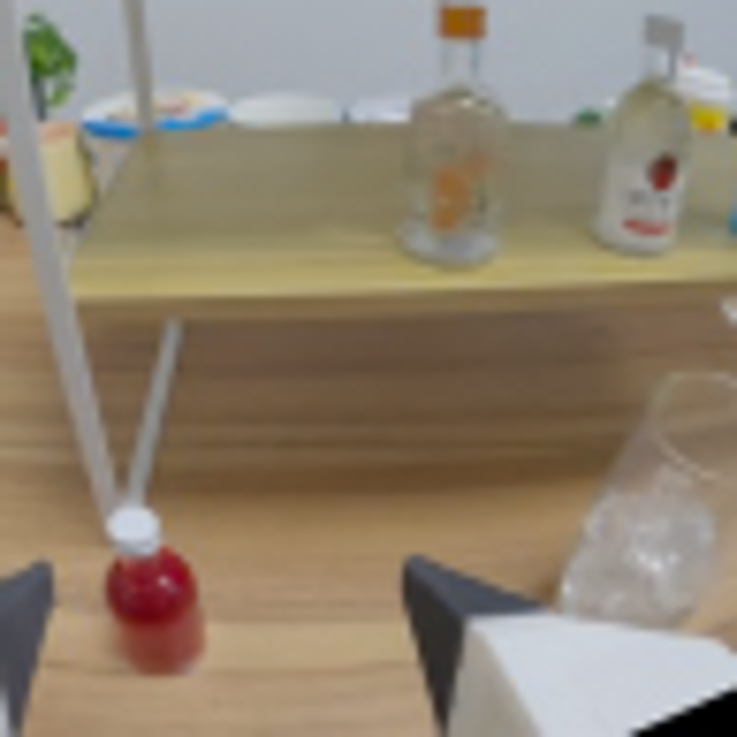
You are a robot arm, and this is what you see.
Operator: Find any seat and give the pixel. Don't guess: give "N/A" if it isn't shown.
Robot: N/A
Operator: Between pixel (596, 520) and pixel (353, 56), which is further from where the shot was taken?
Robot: I'd go with pixel (353, 56).
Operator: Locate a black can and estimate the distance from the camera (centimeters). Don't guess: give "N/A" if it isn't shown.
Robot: N/A
